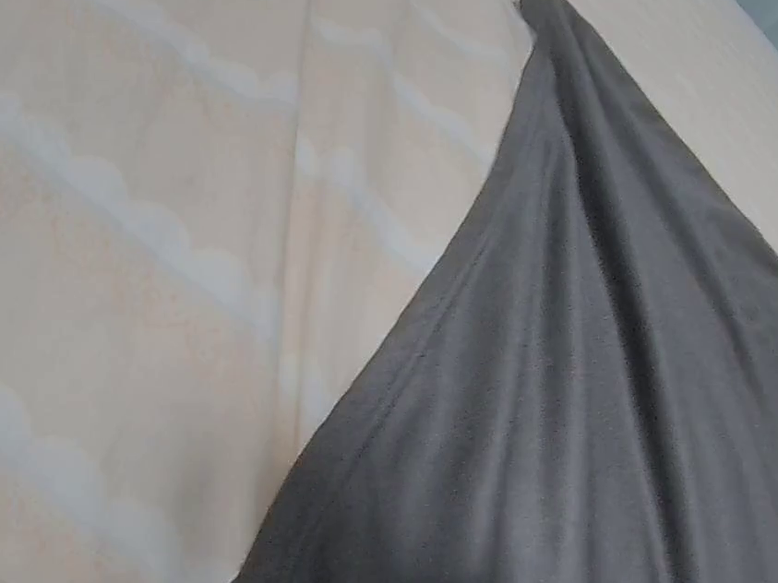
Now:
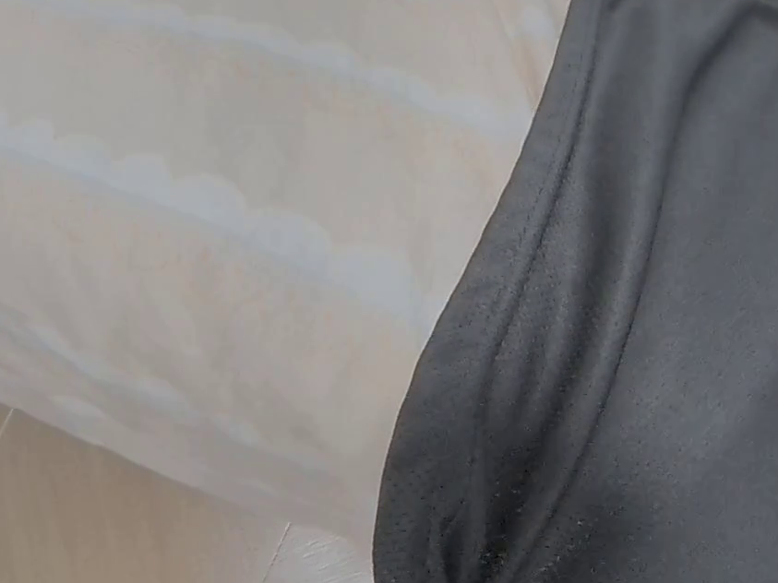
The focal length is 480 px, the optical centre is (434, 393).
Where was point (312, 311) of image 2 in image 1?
[6, 497]
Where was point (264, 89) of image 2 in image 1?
[13, 217]
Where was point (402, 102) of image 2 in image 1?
[148, 259]
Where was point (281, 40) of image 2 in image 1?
[56, 145]
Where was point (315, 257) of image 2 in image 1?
[13, 444]
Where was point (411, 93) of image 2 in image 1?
[162, 247]
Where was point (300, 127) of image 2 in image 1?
[32, 278]
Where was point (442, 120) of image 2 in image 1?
[182, 289]
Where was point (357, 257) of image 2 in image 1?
[51, 451]
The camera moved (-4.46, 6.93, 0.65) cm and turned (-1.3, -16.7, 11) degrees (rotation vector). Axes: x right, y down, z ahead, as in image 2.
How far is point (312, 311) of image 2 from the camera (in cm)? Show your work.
Match in image 1: (6, 497)
Lens distortion: too large to triangulate
Depth by eye: about 13.1 cm
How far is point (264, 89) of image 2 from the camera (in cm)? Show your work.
Match in image 1: (13, 217)
Lens distortion: too large to triangulate
Depth by eye: about 14.5 cm
